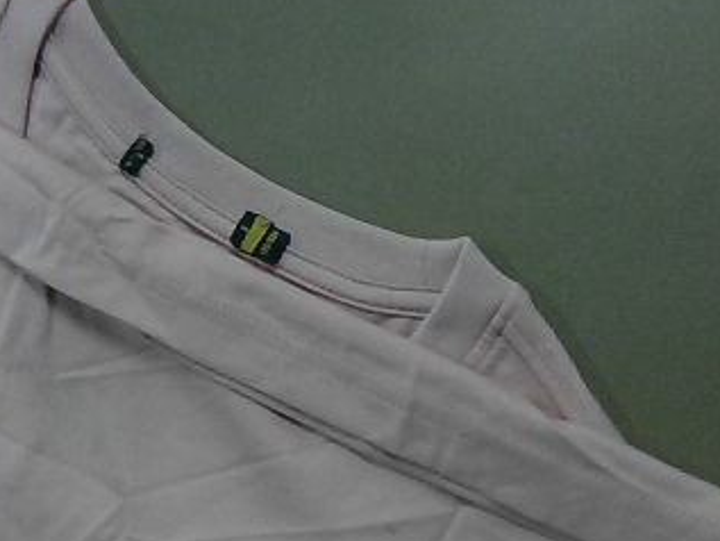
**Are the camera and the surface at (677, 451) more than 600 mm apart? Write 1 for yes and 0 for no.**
0

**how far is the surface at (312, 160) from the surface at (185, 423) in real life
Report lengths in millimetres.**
90

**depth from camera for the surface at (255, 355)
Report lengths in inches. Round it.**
13

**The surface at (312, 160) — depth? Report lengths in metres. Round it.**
0.32

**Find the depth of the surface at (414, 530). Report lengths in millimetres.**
305

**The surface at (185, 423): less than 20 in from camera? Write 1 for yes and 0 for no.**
1

